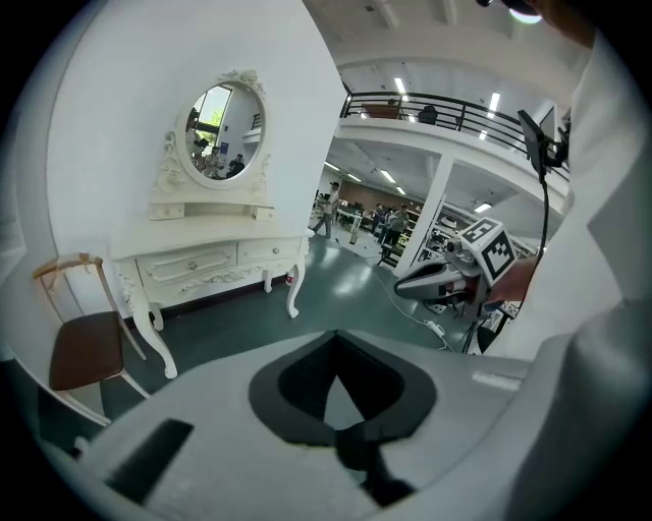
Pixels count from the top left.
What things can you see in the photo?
A white dressing table with an oval mirror, a chair with a brown seat, a device with a black-and-white marker on it, an upper railing, and some people in the background.
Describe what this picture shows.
A wide-angle view from a gripper shows an ornate white dressing table and a wooden chair against a white wall, with people in a large open workspace behind and a balcony above.
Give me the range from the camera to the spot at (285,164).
1.053 meters
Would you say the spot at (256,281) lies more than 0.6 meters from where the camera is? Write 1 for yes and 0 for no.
1
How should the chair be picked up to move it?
Hold it firmly by its wooden frame and lift it clear of the floor rather than dragging it.
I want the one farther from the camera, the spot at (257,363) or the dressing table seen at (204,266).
the dressing table seen at (204,266)
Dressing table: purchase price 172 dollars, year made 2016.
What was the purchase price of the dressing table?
172 dollars
